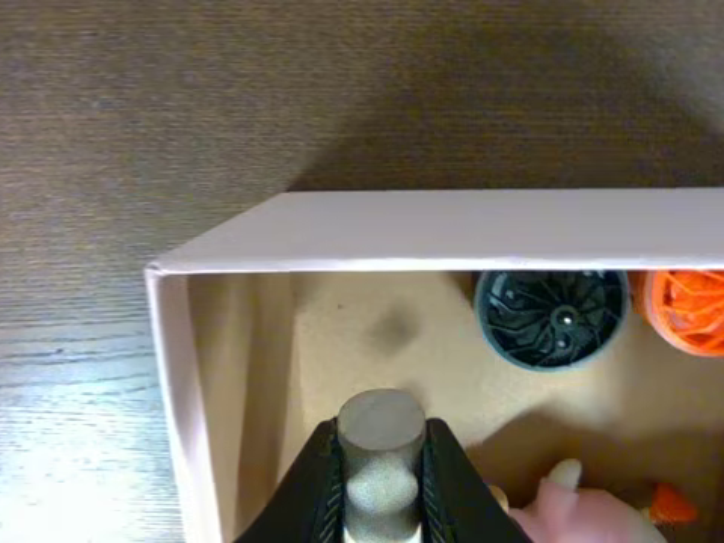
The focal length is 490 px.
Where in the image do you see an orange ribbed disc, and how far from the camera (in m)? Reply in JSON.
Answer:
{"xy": [720, 306], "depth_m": 0.155}

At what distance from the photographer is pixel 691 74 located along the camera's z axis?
0.534 ft

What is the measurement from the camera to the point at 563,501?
19.0 centimetres

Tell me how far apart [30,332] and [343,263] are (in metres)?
0.189

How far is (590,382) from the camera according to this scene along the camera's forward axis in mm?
196

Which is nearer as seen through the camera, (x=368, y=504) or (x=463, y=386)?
(x=368, y=504)

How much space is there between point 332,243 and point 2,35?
17.0 centimetres

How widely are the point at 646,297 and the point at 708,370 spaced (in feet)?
0.197

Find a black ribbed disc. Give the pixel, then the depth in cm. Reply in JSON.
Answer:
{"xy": [548, 314], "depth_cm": 16.2}

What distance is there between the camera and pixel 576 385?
19.7cm

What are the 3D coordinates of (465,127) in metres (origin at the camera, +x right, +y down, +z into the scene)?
(0.037, -0.052, 0.175)

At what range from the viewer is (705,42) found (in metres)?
0.160

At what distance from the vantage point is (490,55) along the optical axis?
168mm

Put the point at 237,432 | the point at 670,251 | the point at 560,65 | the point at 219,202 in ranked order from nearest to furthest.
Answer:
the point at 670,251
the point at 237,432
the point at 560,65
the point at 219,202

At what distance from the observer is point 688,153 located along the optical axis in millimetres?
170

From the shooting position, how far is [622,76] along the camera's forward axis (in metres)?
0.165

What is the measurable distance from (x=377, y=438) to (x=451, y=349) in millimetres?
120

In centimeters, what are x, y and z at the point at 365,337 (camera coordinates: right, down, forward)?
(0.2, 2.7, 20.0)

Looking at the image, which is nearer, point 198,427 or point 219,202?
point 198,427

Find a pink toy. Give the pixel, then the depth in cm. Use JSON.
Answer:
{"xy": [582, 506], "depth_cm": 18.8}
